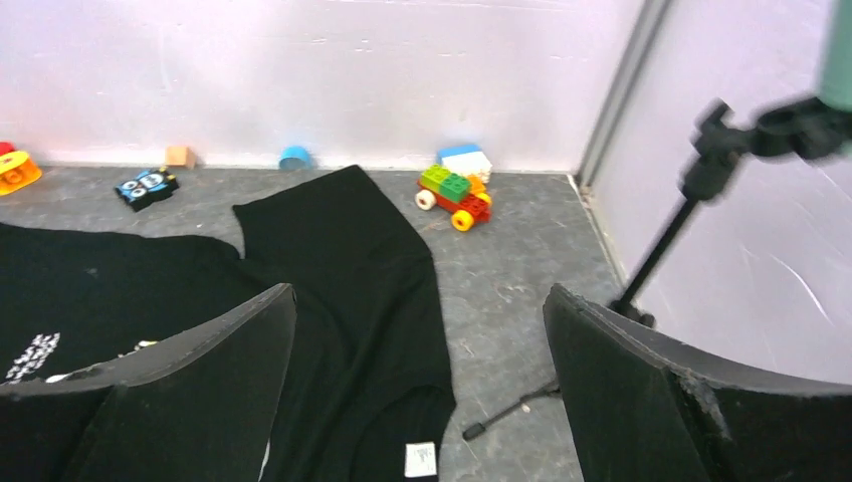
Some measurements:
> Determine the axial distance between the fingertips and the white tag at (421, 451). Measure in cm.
2.0
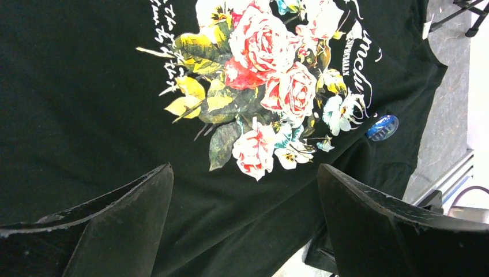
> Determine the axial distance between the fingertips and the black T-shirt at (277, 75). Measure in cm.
13.4
